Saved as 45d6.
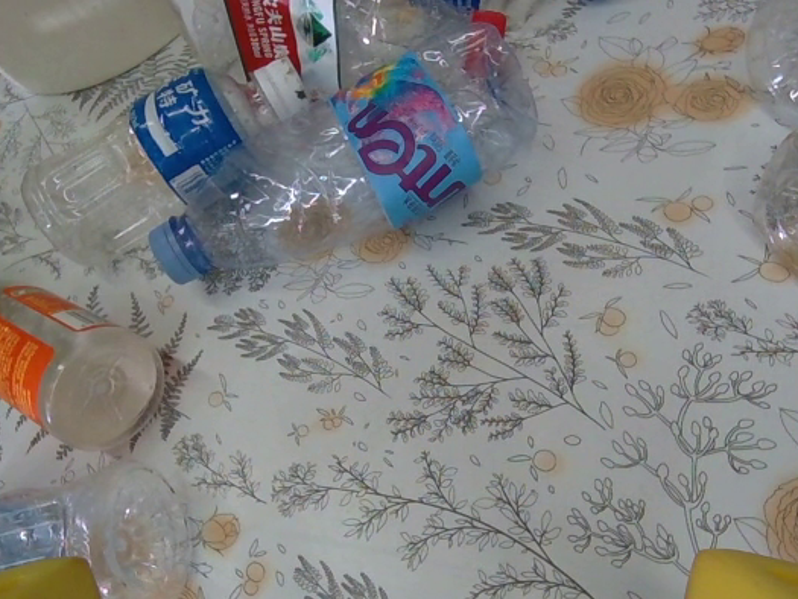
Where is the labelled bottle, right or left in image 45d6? left
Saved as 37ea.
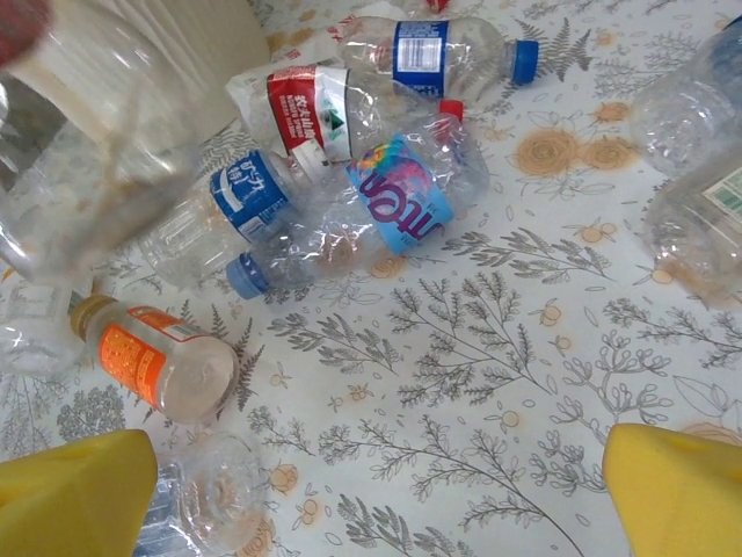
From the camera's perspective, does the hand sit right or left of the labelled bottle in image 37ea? right
